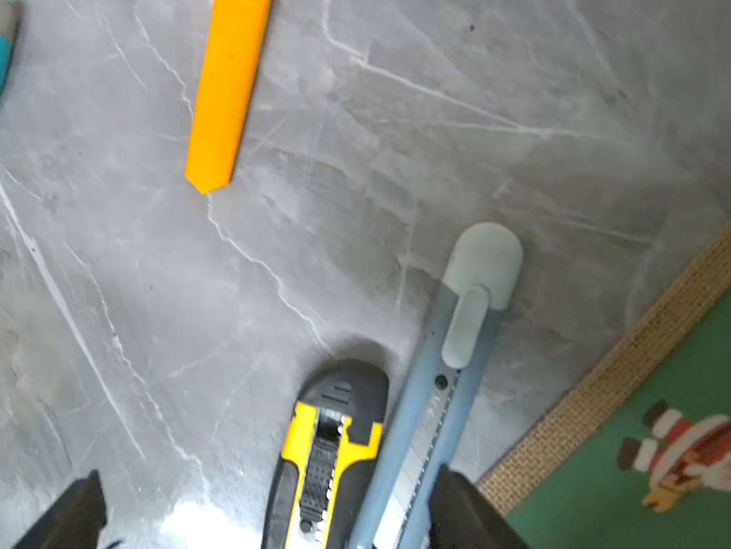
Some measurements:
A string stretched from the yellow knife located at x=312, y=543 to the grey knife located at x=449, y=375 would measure 3 in.
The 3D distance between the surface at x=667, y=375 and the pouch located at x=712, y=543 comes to 3 in.
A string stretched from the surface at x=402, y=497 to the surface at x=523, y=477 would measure 2 in.
